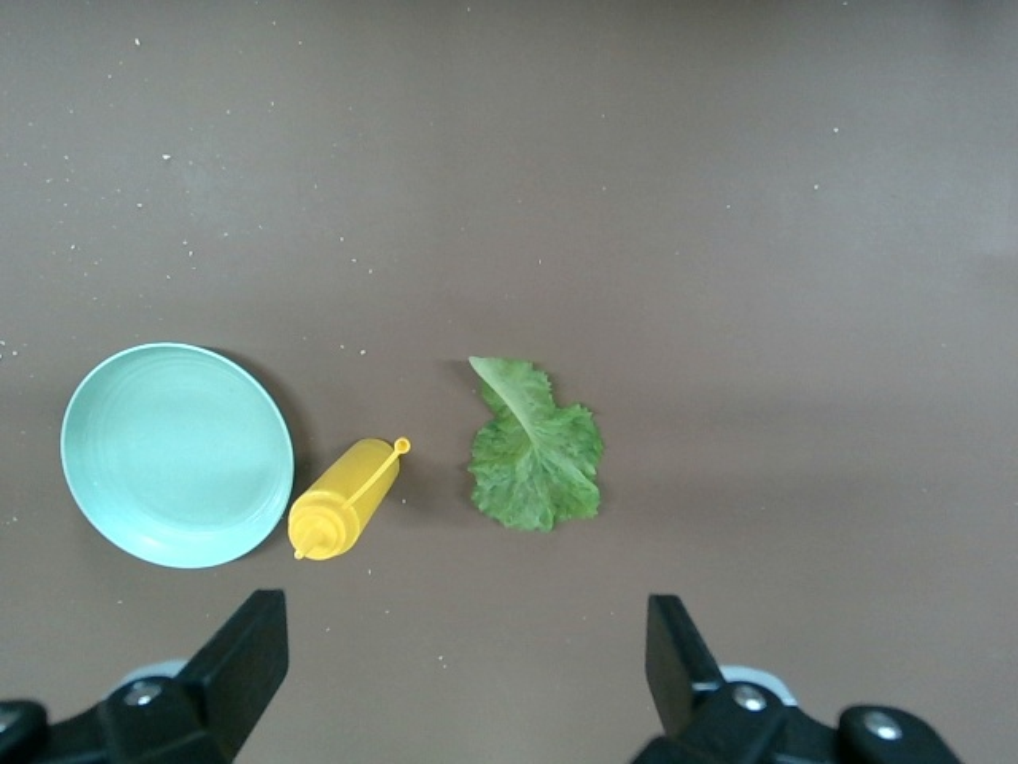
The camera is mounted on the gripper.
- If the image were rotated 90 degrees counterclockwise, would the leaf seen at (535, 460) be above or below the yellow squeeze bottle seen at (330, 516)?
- Above
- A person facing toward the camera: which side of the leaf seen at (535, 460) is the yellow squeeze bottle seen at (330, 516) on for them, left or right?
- Right
